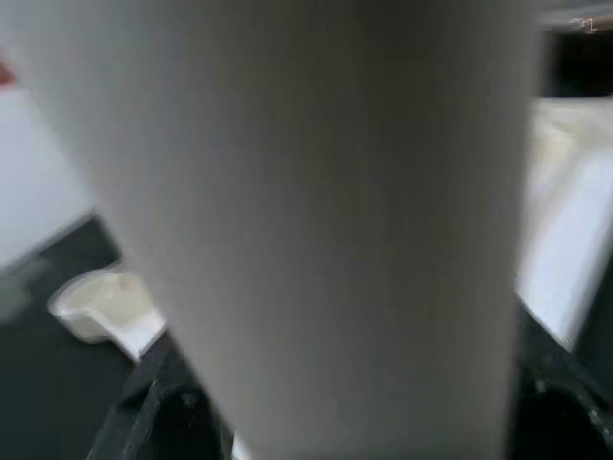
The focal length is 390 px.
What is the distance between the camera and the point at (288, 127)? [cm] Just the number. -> 4.2
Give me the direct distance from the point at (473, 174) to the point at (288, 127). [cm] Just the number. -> 2.3
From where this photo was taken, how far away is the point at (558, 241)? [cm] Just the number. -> 32.0
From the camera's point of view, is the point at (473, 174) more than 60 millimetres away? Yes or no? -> No.
